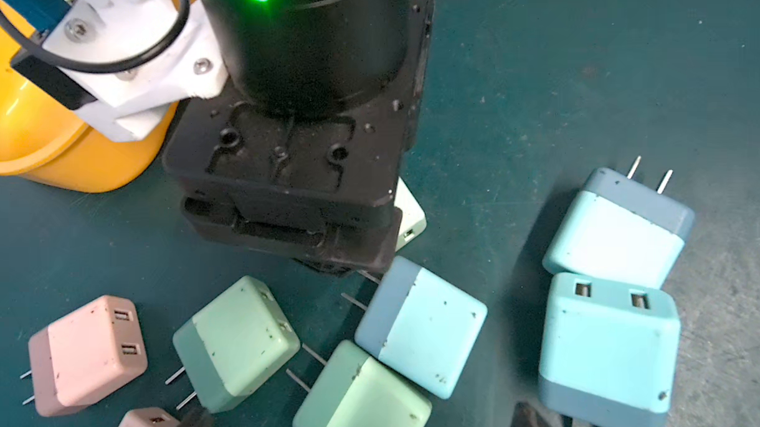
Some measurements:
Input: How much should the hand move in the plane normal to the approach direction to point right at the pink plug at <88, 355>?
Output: left: 12.9 centimetres and down: 7.6 centimetres
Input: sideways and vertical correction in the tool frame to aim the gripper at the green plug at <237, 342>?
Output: left: 5.4 centimetres and down: 6.0 centimetres
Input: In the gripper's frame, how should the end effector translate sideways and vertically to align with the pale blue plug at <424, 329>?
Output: right: 2.5 centimetres and down: 4.4 centimetres
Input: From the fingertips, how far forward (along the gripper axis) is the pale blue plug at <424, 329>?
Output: around 6.0 centimetres
